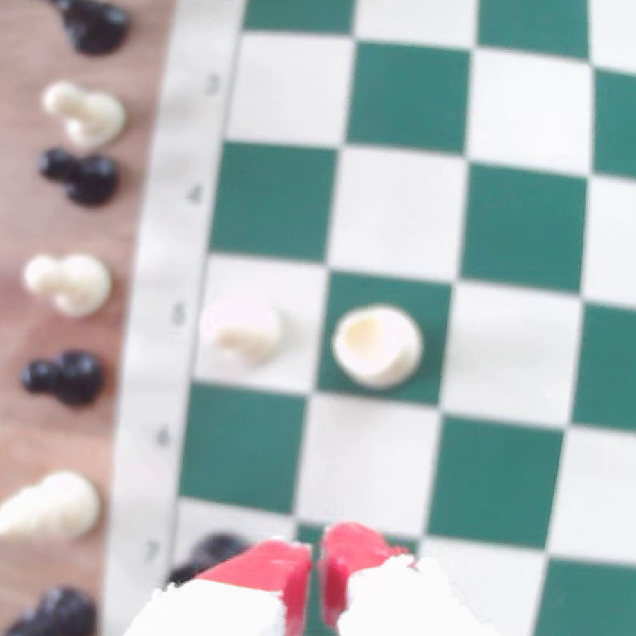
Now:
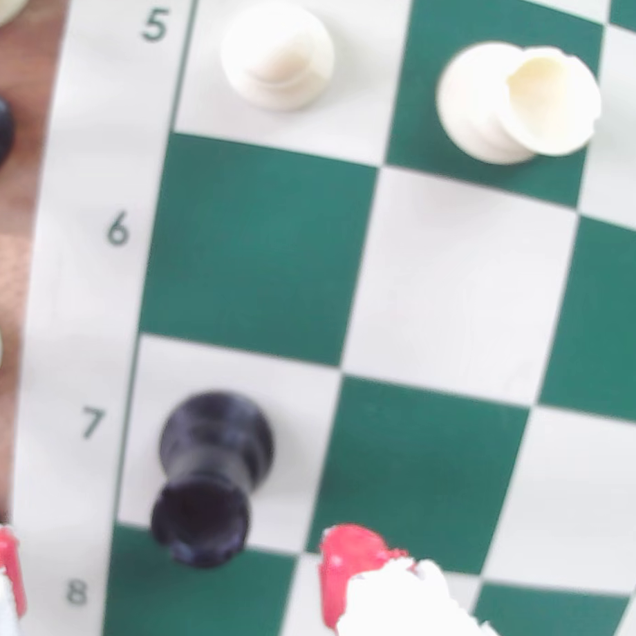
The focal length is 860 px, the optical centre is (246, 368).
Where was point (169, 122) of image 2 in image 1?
[190, 372]
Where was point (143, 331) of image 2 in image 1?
[179, 496]
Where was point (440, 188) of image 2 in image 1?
[348, 403]
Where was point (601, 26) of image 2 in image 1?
[452, 285]
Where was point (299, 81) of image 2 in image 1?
[251, 346]
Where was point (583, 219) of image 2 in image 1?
[443, 414]
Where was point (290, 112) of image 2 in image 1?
[257, 364]
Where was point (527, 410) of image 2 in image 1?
[418, 539]
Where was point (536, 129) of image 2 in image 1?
[362, 362]
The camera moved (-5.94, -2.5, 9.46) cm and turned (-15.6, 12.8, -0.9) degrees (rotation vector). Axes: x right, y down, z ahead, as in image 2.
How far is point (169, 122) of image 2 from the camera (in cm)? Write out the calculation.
Match in image 1: (190, 372)
Lens distortion: too large to triangulate
Depth by eye ≈ 14.5 cm
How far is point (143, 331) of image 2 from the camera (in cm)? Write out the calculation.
Match in image 1: (179, 496)
Lens distortion: small
Corrected for the turn = (179, 496) rotated by (15.6, -12.8, 0.9) degrees = (-22, 257)
Parallax in x = -22 - 143 = -165 px
Pixels from centre = -22 - 246 = -268 px
Depth = (focal length * move right - pixels from centre * move ahead) / parallax = (860 * (-5.94) - (-268) * 9.46) / (-165) = (-5108.4 - (-2535.28)) / (-165) = -2573.12 / (-165) = 15.6 cm
